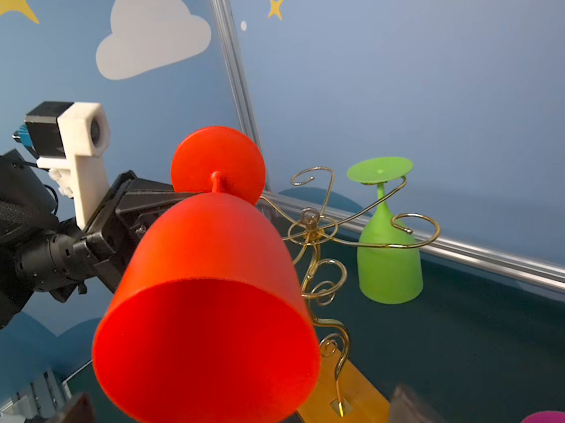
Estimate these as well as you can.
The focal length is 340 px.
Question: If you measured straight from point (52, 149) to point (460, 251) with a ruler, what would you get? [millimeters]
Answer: roughly 691 millimeters

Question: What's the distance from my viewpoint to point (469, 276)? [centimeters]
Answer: Somewhere near 73.7 centimeters.

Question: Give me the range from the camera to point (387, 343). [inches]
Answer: The camera is 25.0 inches from point (387, 343).

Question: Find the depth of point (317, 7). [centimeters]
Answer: About 69.1 centimeters.

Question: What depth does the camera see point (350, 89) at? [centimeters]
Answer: I'd say 73.0 centimeters.

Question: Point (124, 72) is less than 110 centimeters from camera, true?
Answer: Yes

